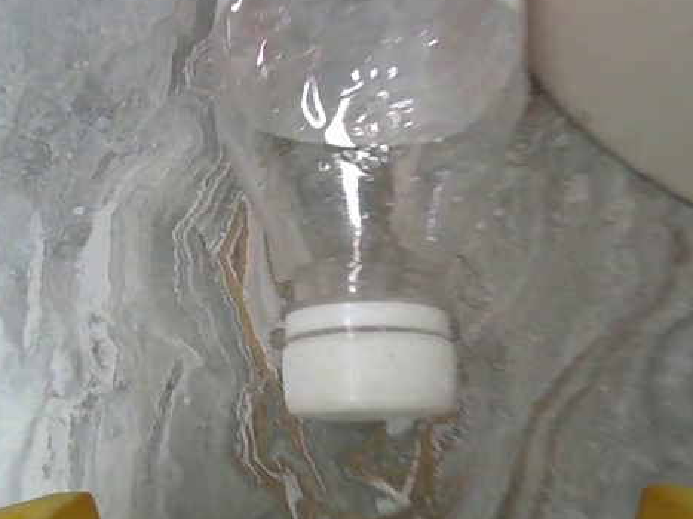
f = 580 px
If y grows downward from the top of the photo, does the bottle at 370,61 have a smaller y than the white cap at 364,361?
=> yes
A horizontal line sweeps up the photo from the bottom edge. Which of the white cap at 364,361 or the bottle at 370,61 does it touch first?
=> the white cap
